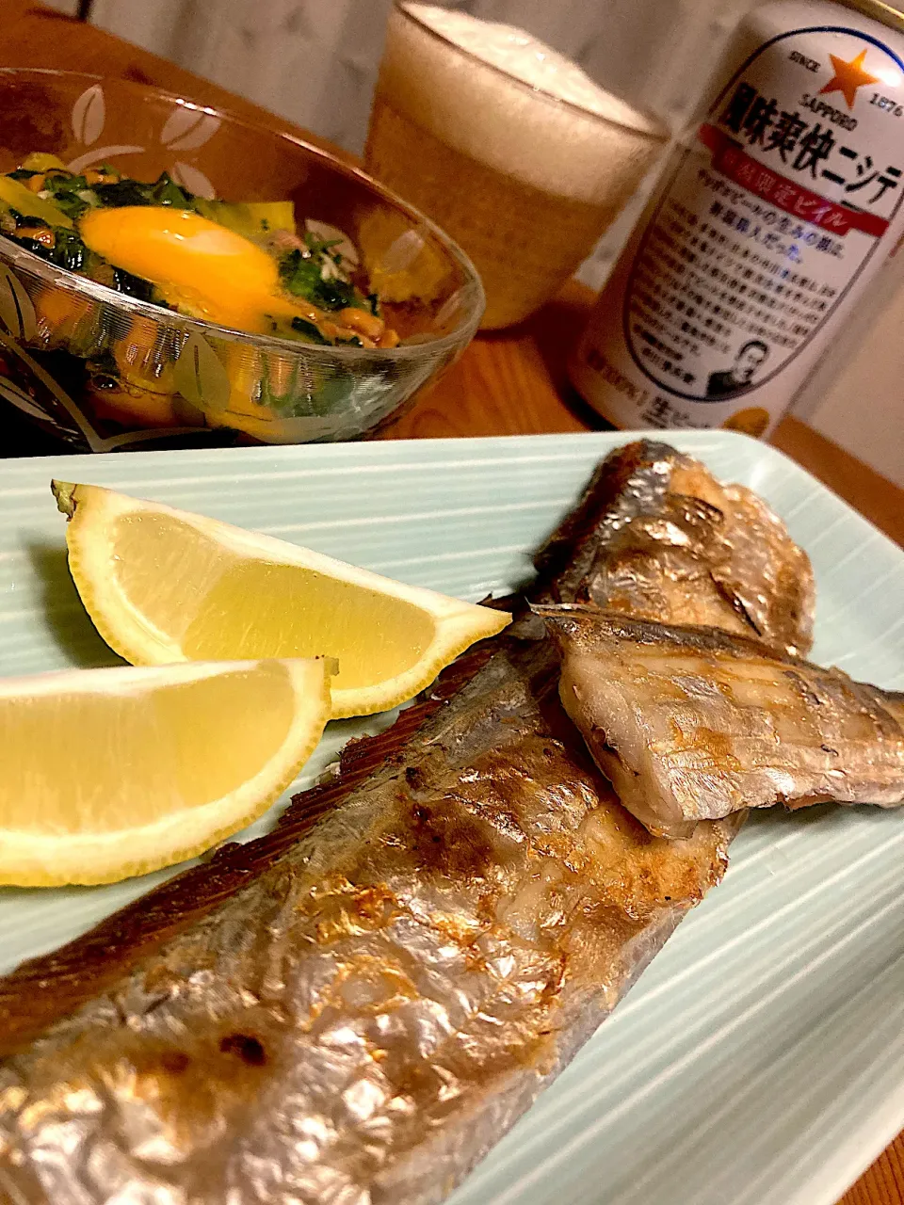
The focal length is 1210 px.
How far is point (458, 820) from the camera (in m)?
0.18
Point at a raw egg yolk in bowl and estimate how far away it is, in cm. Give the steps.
Position in the image: (194, 265)
Opposite edges: (86, 215), (308, 316)
Size in the image = sqrt((308 - 86)^2 + (316 - 215)^2) = 244 px
Actual size: about 4.8 cm
Depth = focal length * actual size / size in the image = 1210 * 4.8 / 244 = 23.8 cm
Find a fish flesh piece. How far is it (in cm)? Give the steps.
Position in the image: (681, 551)
Opposite edges: (573, 515), (814, 594)
Size in the image = sqrt((814 - 573)^2 + (594 - 515)^2) = 254 px
Actual size: about 5.2 cm
Depth = focal length * actual size / size in the image = 1210 * 5.2 / 254 = 24.8 cm
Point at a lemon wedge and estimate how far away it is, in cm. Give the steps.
Position in the image: (256, 602)
Opposite edges: (68, 543), (494, 634)
Size in the image = sqrt((494 - 68)^2 + (634 - 543)^2) = 436 px
Actual size: about 7.0 cm
Depth = focal length * actual size / size in the image = 1210 * 7.0 / 436 = 19.4 cm
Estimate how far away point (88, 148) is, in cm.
27.2
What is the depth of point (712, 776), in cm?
19.5
